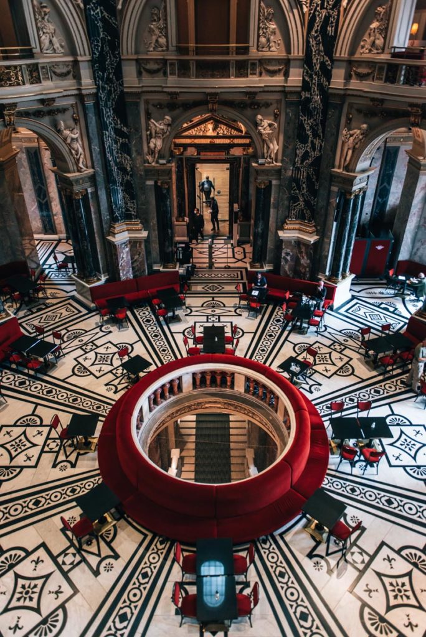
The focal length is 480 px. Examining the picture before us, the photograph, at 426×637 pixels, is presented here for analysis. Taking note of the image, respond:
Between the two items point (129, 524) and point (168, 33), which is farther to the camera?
point (168, 33)

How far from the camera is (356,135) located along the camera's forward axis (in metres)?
13.2

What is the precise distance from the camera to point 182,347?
13.5 metres

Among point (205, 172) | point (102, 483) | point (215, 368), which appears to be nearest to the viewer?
point (102, 483)

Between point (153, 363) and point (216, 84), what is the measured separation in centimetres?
807

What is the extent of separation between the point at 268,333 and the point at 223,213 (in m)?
11.3

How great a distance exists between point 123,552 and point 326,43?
13132 millimetres

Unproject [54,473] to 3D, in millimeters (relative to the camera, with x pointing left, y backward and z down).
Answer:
(3271, -9906, 3194)

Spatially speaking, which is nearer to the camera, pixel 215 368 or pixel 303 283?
pixel 215 368

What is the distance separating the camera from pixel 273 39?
1329cm

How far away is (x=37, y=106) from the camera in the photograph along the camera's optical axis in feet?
40.7

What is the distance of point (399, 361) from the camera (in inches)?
516

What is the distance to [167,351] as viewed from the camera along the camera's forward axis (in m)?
13.4

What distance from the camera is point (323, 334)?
14.2 metres

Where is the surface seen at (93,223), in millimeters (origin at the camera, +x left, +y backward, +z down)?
(3717, -14961, -2980)

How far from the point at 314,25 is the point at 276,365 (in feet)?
30.1

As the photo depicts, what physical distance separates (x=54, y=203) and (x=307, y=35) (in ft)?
38.7

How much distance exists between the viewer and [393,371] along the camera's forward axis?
12.8 m

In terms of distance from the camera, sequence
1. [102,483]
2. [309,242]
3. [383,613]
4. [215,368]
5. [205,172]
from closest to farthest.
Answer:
[383,613] → [102,483] → [215,368] → [309,242] → [205,172]

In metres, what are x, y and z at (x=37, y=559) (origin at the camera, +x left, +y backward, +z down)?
(3.06, -8.38, 4.21)

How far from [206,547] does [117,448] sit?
2924mm

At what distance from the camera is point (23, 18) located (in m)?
11.7

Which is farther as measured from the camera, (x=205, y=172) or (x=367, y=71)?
(x=205, y=172)
